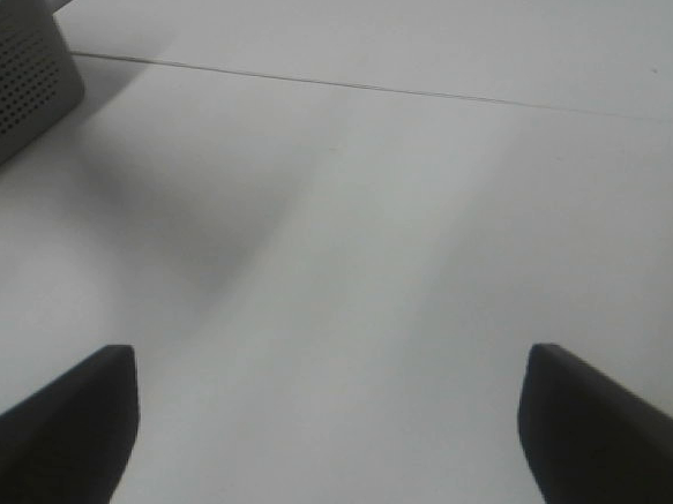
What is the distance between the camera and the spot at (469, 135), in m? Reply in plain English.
The camera sees the spot at (469, 135) at a depth of 0.579 metres.
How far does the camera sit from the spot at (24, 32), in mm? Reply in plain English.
The range from the camera to the spot at (24, 32) is 571 millimetres.
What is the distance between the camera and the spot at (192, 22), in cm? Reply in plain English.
The range from the camera to the spot at (192, 22) is 76.4 centimetres.
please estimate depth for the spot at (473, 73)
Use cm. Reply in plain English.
The camera sees the spot at (473, 73) at a depth of 64.5 centimetres.
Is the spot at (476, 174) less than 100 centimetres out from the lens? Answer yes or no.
yes
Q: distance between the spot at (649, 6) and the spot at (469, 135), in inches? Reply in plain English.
The real-world distance between the spot at (649, 6) and the spot at (469, 135) is approximately 13.1 inches.
